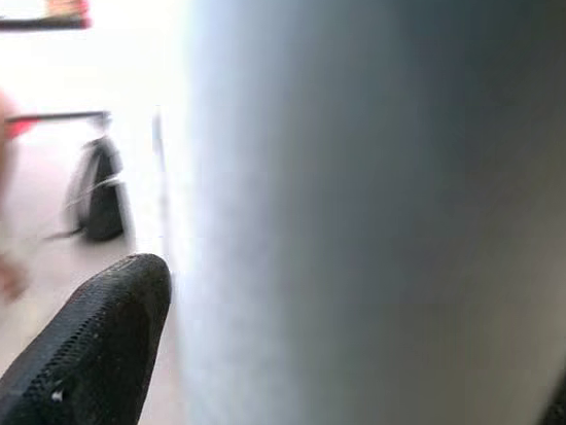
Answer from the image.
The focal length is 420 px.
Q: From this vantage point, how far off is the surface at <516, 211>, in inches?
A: 1.5 inches.
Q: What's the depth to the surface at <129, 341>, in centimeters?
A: 7.1 centimeters.
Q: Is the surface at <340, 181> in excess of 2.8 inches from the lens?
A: No.
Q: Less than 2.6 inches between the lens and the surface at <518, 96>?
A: Yes.
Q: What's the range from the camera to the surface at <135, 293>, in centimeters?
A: 7.6 centimeters.
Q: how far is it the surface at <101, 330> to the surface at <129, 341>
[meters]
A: 0.008 meters.
